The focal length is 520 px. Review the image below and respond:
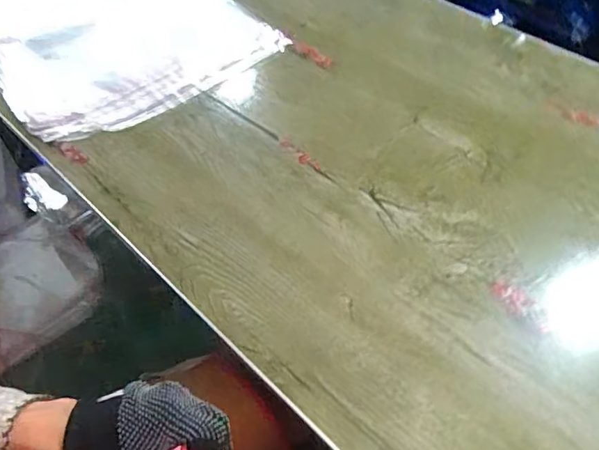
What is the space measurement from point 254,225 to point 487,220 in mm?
247

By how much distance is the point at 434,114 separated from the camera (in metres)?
0.64

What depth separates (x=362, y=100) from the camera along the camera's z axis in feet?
2.13

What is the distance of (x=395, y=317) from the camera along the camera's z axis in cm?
49.6

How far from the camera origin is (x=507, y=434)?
0.43m

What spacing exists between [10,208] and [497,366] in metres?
0.97

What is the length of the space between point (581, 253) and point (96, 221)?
34.13 inches

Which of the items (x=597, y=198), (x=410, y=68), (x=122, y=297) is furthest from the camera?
(x=122, y=297)

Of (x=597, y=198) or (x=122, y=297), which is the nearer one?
(x=597, y=198)

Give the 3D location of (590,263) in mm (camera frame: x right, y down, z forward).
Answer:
(285, 38, 525)

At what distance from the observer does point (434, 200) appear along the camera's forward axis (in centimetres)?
57.7

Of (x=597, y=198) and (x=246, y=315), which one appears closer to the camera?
(x=246, y=315)

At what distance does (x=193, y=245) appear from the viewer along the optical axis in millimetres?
546

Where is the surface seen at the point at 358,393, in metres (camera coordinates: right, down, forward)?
(0.051, 0.146, 0.455)

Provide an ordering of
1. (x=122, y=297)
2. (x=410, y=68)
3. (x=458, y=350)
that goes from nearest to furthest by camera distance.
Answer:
(x=458, y=350) < (x=410, y=68) < (x=122, y=297)

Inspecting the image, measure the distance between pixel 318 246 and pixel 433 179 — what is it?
155 mm

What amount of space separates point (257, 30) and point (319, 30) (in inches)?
3.52

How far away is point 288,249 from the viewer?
544mm

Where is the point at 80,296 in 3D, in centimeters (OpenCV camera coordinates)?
(-43.3, 14.1, 101.0)

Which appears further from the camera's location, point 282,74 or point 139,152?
point 282,74

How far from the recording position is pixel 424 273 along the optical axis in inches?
20.60

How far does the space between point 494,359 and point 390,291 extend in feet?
0.35

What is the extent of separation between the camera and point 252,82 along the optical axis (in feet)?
2.29
